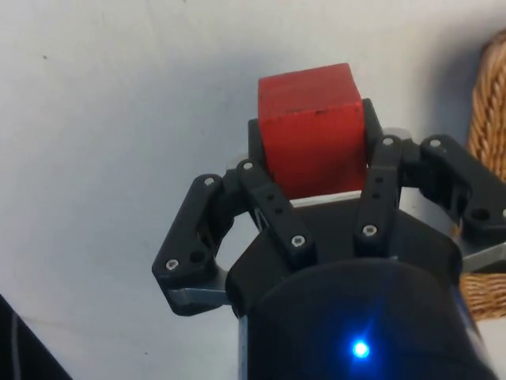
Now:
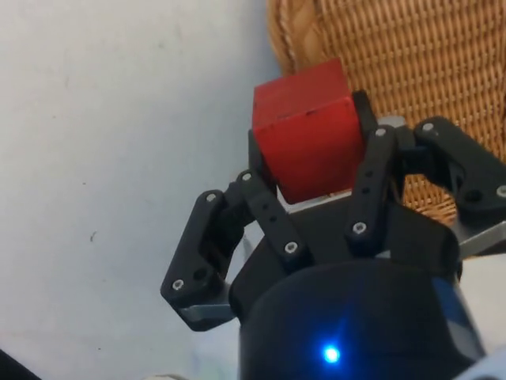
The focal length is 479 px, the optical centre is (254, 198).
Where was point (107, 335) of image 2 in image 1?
[160, 341]
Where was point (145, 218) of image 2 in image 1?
[247, 235]
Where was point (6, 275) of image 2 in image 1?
[84, 273]
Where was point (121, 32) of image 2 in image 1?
[300, 64]
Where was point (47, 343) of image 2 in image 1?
[95, 343]
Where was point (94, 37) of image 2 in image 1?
[273, 64]
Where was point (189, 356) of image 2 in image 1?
[231, 370]
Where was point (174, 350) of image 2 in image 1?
[219, 362]
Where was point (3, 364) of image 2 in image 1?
[42, 361]
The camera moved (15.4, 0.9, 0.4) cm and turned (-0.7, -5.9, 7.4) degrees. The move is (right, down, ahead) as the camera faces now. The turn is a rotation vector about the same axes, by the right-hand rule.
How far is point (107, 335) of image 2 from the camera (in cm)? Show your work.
In image 1: (160, 341)
Lens distortion: small
With the camera's turn undone = (160, 341) rotated by (0.7, 5.9, -7.4) degrees = (229, 340)
Parallax in x = 229 - 107 = 122 px
Pixels from centre = 229 - 254 = -25 px
Depth = (focal length * move right - pixels from centre * move ahead) / parallax = (479 * 15.4 - (-25) * 0.4) / 122 = (7376.6 - (-10)) / 122 = 7386.6 / 122 = 60.5 cm
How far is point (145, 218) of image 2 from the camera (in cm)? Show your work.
In image 1: (247, 235)
Lens distortion: small
With the camera's turn undone = (247, 235) rotated by (0.7, 5.9, -7.4) degrees = (301, 227)
Parallax in x = 301 - 145 = 156 px
Pixels from centre = 301 - 254 = 47 px
Depth = (focal length * move right - pixels from centre * move ahead) / parallax = (479 * 15.4 - 47 * 0.4) / 156 = (7376.6 - 18.8) / 156 = 7357.8 / 156 = 47.2 cm
